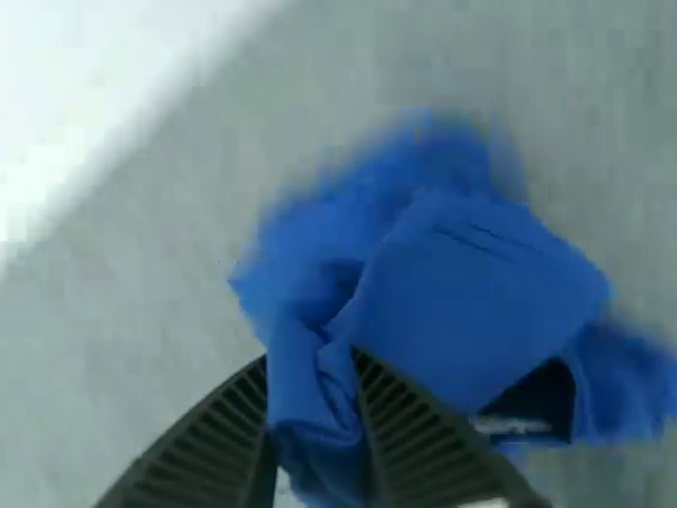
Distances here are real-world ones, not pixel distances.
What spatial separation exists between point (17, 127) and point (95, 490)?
25.3 centimetres

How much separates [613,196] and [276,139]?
0.764 feet

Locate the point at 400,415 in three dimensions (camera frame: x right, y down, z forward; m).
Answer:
(0.012, 0.031, 0.103)

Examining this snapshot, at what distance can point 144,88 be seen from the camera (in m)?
0.418

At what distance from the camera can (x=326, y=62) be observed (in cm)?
41.7

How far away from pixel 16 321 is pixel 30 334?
2.0 centimetres

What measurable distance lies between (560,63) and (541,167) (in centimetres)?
7.5

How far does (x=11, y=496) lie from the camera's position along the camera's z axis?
0.395 metres

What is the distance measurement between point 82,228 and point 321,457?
0.398m

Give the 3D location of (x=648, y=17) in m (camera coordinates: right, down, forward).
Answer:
(0.199, -0.151, 0.346)

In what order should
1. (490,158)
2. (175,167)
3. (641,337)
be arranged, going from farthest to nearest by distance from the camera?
(175,167), (490,158), (641,337)

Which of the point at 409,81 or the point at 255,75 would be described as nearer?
the point at 409,81

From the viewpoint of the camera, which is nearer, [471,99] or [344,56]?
[471,99]

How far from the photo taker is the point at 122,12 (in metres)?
0.370

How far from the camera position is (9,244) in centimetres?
44.0

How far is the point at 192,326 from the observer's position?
0.384m

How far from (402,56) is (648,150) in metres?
0.178

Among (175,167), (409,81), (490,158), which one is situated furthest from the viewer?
(175,167)

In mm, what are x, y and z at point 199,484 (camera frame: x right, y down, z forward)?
(-22, 36, 86)

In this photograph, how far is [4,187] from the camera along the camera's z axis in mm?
405

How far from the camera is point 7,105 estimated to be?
1.200ft

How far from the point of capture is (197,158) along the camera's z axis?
1.402ft

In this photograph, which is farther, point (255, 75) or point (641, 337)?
point (255, 75)
